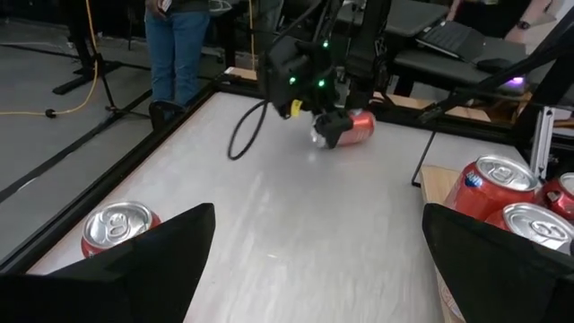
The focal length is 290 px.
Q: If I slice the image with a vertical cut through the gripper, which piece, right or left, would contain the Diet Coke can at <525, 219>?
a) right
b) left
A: a
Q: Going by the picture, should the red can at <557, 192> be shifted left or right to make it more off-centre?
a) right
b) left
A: a
